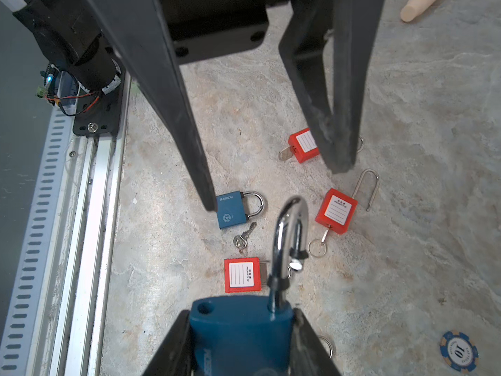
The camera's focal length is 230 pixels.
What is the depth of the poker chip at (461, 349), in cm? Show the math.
Real size ≈ 3.9 cm
Edge pixels: (445, 361), (472, 342)
Apparent size = √((472 - 445)² + (361 - 342)²) = 33 px
Distance = focal length × real size / apparent size = 230 × 3.9 / 33 = 27.2 cm
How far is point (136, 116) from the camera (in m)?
0.396
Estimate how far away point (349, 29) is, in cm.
7.7
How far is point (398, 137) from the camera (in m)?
0.362
